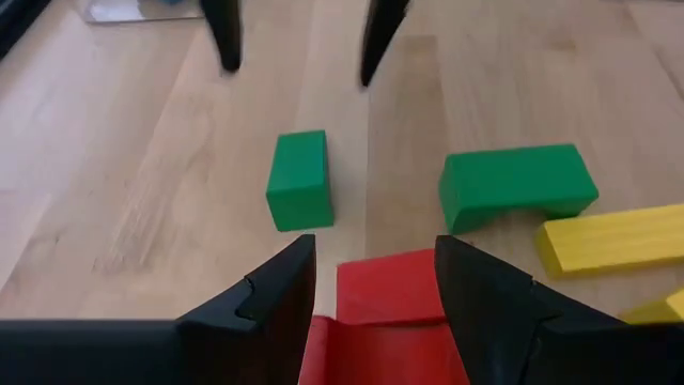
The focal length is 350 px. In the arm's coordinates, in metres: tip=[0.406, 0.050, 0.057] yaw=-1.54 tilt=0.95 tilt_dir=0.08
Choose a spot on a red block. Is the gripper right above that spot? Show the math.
Red block: pixel (390, 289)
Where the gripper would land: (377, 302)
Offset right in the picture ≈ 0.006 m
Offset up in the picture ≈ 0.005 m
Picture right, in the arm's axes = (cos(yaw), sin(yaw)) = (cos(-1.54), sin(-1.54)) = (0.031, -1.000)
Picture up, in the arm's axes = (-sin(yaw), cos(yaw)) = (1.000, 0.031)
Move = offset right × picture right + offset up × picture up = 0.006 × (0.031, -1.000) + 0.005 × (1.000, 0.031) = (0.005, -0.006) m
Target = tip + move = (0.406, 0.050) + (0.005, -0.006) = (0.411, 0.044) m
Length of the move = √(0.005² + (-0.006)²) = 0.008 m
Lined up (within 0.02 m)? 0.008 < 0.02, so yes
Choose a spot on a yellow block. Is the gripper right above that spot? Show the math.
Yellow block: pixel (613, 237)
Where the gripper would land: (377, 302)
Offset right in the picture ≈ 0.107 m
Offset up in the picture ≈ 0.024 m
Picture right, in the arm's axes = (cos(yaw), sin(yaw)) = (cos(-1.54), sin(-1.54)) = (0.031, -1.000)
Picture up, in the arm's axes = (-sin(yaw), cos(yaw)) = (1.000, 0.031)
Move = offset right × picture right + offset up × picture up = 0.107 × (0.031, -1.000) + 0.024 × (1.000, 0.031) = (0.027, -0.106) m
Target = tip + move = (0.406, 0.050) + (0.027, -0.106) = (0.433, -0.056) m
Length of the move = √(0.027² + (-0.106)²) = 0.109 m
Lined up (within 0.02 m)? 0.109 ≥ 0.02, so no
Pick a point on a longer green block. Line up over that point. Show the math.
Longer green block: pixel (517, 186)
Where the gripper would land: (377, 302)
Offset right in the picture ≈ 0.064 m
Offset up in the picture ≈ 0.043 m
Picture right, in the arm's axes = (cos(yaw), sin(yaw)) = (cos(-1.54), sin(-1.54)) = (0.031, -1.000)
Picture up, in the arm's axes = (-sin(yaw), cos(yaw)) = (1.000, 0.031)
Move = offset right × picture right + offset up × picture up = 0.064 × (0.031, -1.000) + 0.043 × (1.000, 0.031) = (0.045, -0.063) m
Target = tip + move = (0.406, 0.050) + (0.045, -0.063) = (0.451, -0.013) m
Length of the move = √(0.045² + (-0.063)²) = 0.077 m
Already lined up (within 0.02 m)? 0.077 ≥ 0.02, so no
